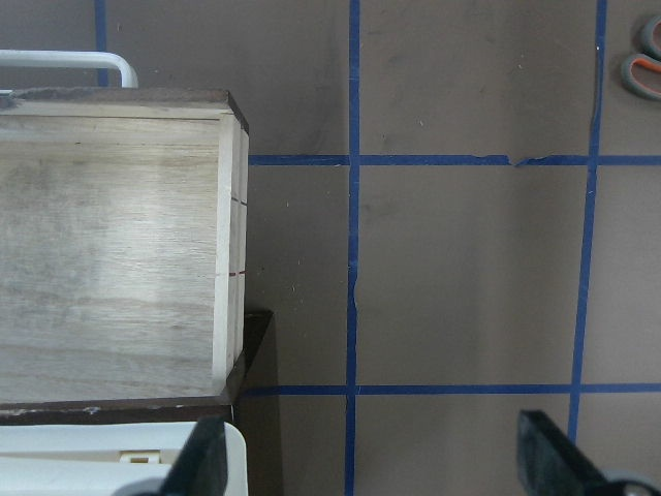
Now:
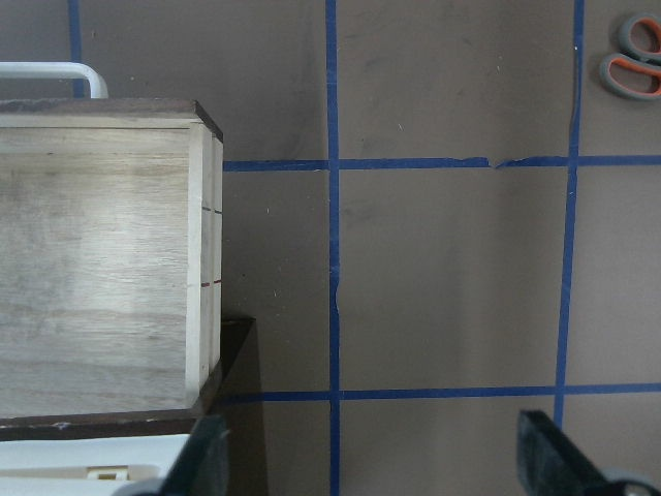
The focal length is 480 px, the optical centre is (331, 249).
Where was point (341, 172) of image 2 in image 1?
[362, 167]
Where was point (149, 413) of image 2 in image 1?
[178, 400]
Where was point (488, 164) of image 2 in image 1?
[508, 162]
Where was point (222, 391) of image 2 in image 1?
[247, 380]
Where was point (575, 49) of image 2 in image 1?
[597, 48]
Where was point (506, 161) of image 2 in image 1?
[526, 160]
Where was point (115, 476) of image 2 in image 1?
[147, 460]
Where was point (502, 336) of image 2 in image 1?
[519, 334]
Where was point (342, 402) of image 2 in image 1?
[358, 397]
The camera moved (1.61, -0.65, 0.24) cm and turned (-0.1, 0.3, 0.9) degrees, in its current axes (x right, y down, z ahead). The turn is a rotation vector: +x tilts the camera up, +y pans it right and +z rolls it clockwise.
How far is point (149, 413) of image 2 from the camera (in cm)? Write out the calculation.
Match in image 1: (178, 400)
Lens distortion: small
Corrected for the turn = (178, 400) rotated by (0.1, -0.3, -0.9) degrees = (178, 402)
Parallax in x = 178 − 149 = 29 px
Pixels from centre = 178 − 331 = -153 px
Depth = (focal length × move right − pixels from centre × move ahead) ÷ parallax = (480 × 1.61 − (-153) × 0.24) ÷ 29 = (772.8 − (-36.72)) ÷ 29 = 809.52 ÷ 29 = 27.9 cm
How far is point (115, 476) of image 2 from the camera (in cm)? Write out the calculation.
Match in image 1: (147, 460)
Lens distortion: small
Corrected for the turn = (147, 460) rotated by (0.1, -0.3, -0.9) degrees = (148, 462)
Parallax in x = 148 − 115 = 33 px
Pixels from centre = 148 − 331 = -183 px
Depth = (focal length × move right − pixels from centre × move ahead) ÷ parallax = (480 × 1.61 − (-183) × 0.24) ÷ 33 = (772.8 − (-43.92)) ÷ 33 = 816.72 ÷ 33 = 24.7 cm
